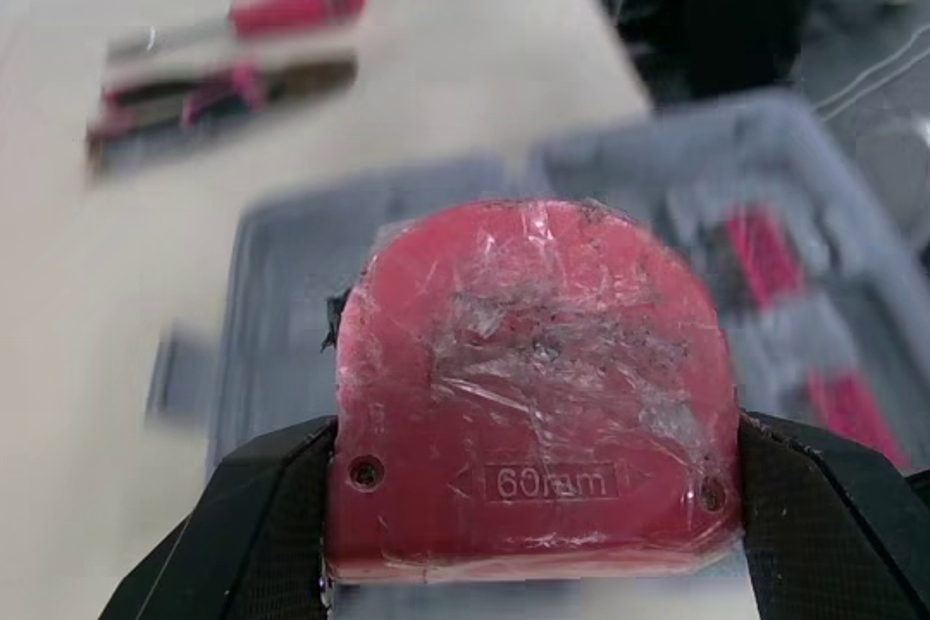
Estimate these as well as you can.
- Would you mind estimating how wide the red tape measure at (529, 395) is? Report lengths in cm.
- Approximately 5.7 cm.
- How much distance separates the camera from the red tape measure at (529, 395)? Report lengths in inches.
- Maybe 3.7 in.
